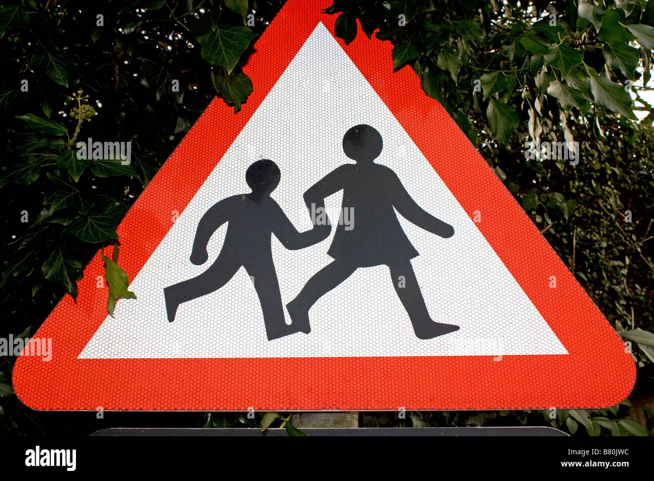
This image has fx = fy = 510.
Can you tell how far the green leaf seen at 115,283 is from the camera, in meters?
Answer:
0.545 meters.
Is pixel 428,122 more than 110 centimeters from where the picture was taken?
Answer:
No.
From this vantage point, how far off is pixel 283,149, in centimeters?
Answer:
58.1 centimeters.
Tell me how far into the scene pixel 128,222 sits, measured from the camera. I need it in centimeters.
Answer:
57.6 centimeters.
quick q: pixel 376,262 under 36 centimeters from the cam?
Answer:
No.
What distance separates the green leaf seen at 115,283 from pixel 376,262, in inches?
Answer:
10.9 inches.
